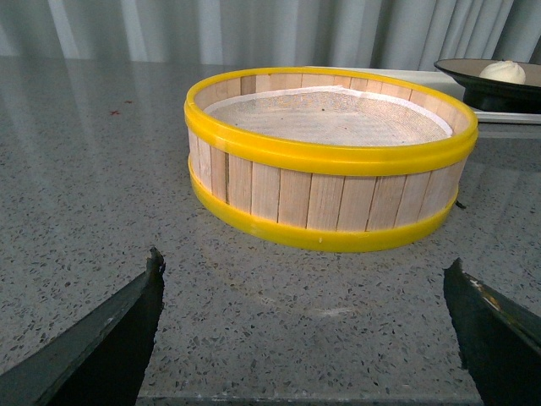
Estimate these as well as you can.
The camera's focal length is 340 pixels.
The spot at <84, 145> has a depth from the camera of 32.2 centimeters.
The real-world distance between the spot at <338, 22> and the spot at <41, 170> is approximately 64.0 centimeters.
The straight-line distance between the spot at <324, 51> and the spot at <84, 145> is 58.3 centimeters.
